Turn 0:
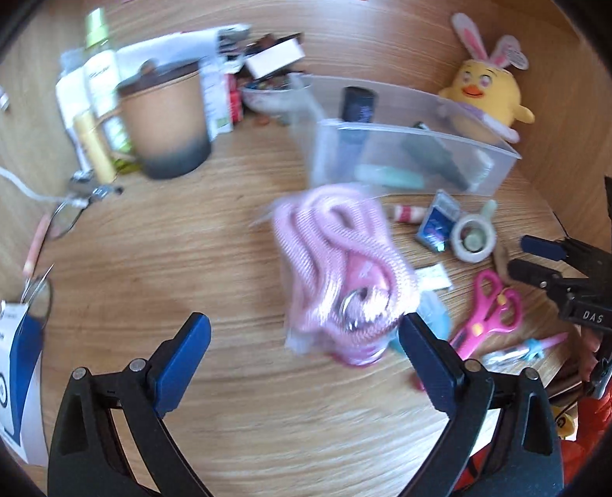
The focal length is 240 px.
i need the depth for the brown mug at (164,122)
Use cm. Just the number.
16.7
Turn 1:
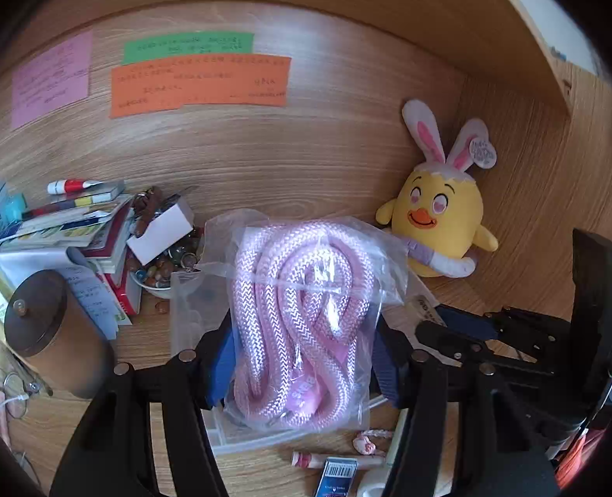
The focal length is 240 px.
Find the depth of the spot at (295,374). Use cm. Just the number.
9.2
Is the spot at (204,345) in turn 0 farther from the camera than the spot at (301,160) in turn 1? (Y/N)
N
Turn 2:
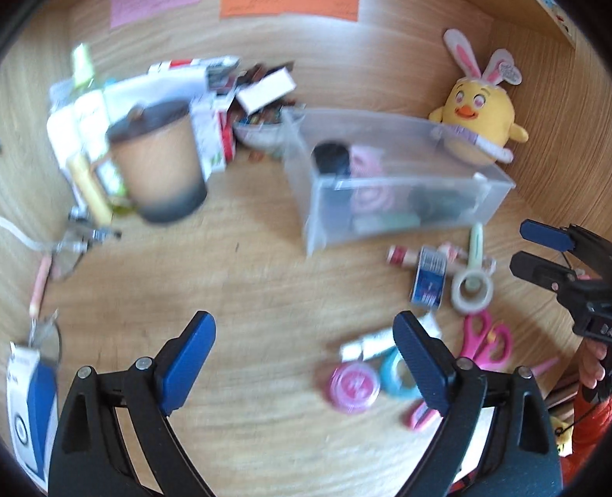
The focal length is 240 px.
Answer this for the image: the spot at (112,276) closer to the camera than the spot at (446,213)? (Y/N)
Y
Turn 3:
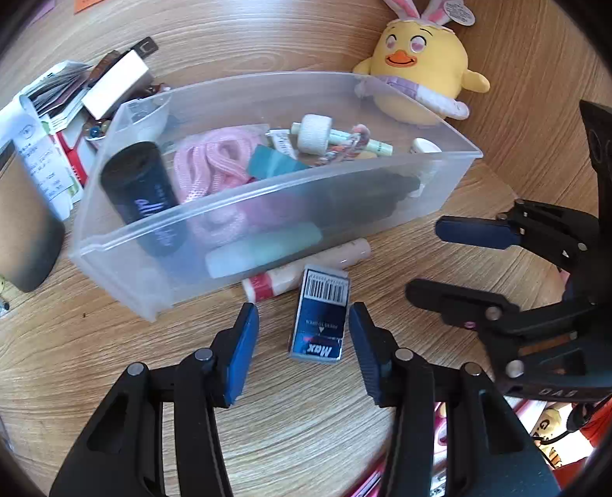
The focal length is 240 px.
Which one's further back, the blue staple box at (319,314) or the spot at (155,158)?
blue staple box at (319,314)
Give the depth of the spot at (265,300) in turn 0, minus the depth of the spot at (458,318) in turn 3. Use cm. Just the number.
5.8
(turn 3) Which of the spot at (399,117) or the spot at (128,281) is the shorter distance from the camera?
spot at (128,281)
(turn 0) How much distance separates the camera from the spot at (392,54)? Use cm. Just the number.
30.6
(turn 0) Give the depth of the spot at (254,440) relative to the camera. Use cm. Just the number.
9.6
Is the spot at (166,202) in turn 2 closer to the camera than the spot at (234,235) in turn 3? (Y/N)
N
